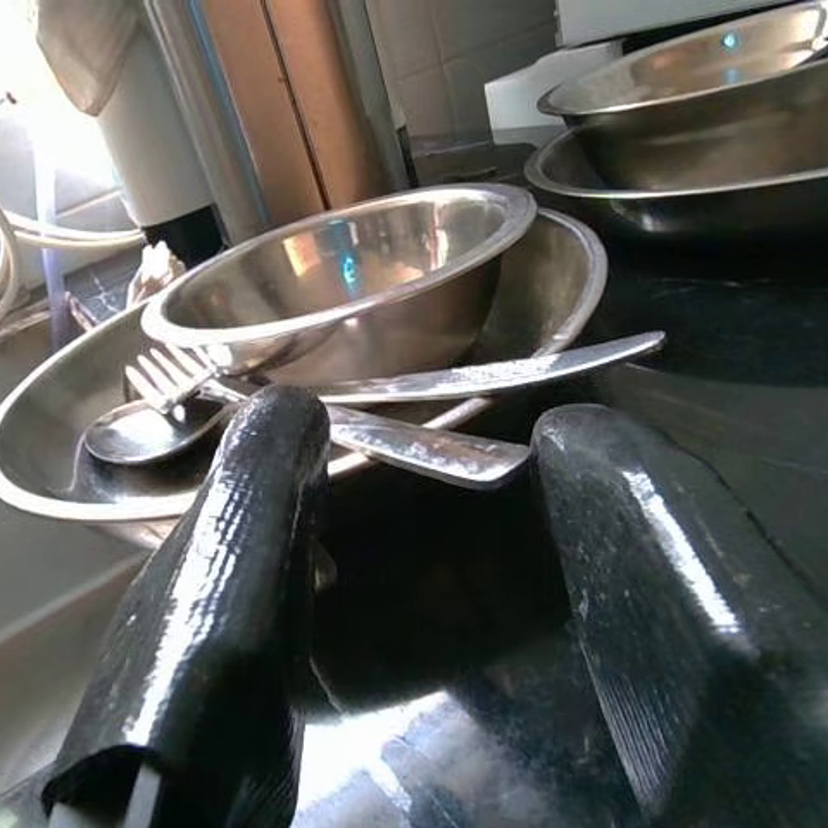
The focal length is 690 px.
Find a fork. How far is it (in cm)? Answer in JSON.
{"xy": [464, 461], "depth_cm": 10.6}
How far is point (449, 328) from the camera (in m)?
0.188
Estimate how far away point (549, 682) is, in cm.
11.0
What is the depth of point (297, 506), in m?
0.072
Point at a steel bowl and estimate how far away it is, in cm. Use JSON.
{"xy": [345, 275], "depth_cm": 24.8}
